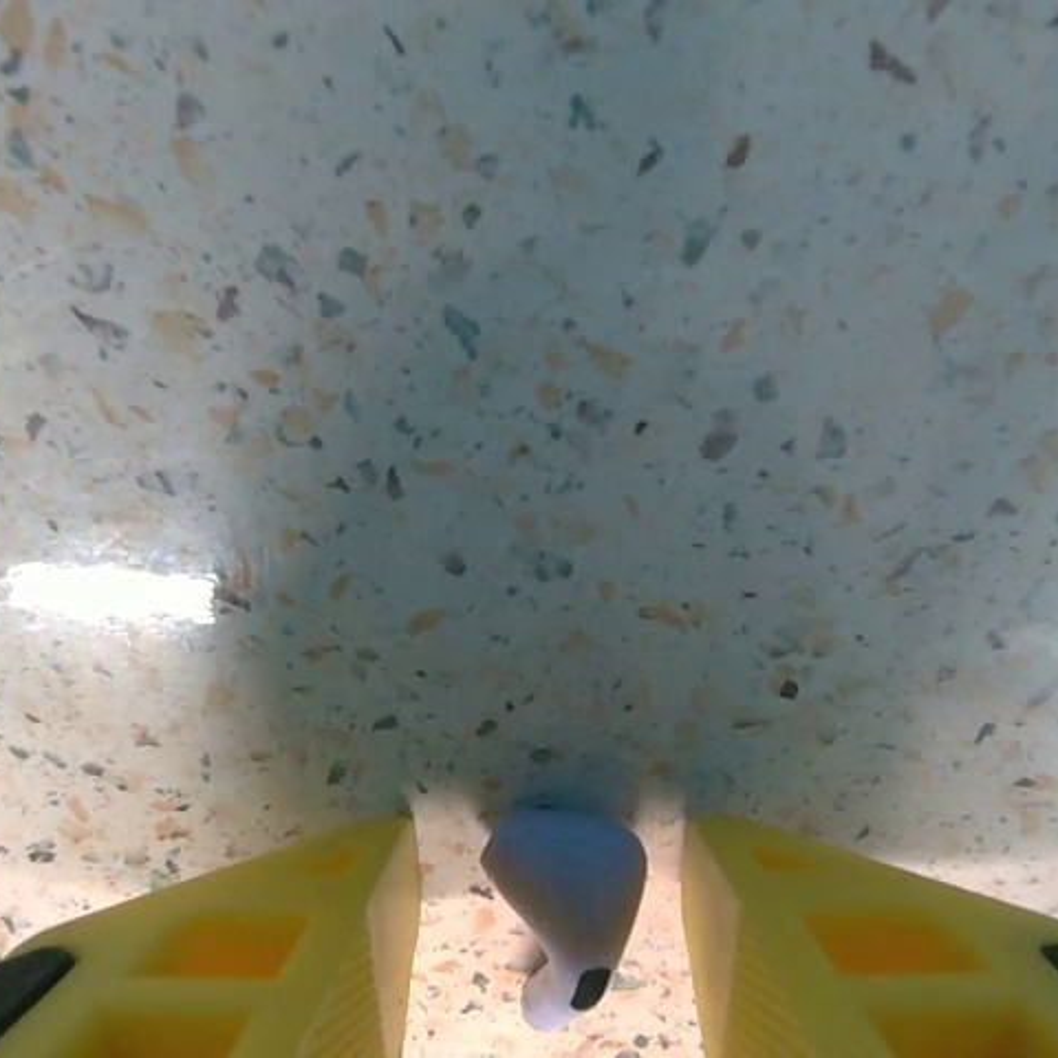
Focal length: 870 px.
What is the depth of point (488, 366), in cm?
7.1
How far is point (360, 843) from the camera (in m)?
0.083
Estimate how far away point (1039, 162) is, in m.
0.065
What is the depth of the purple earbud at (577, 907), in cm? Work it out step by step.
Real size ~ 1.8 cm
Edge pixels: (550, 810), (602, 996)
Apparent size = sqrt((602 - 550)**2 + (996 - 810)**2) = 193 px
Distance from the camera = focal length * real size / apparent size = 870 * 1.8 / 193 = 8.1 cm
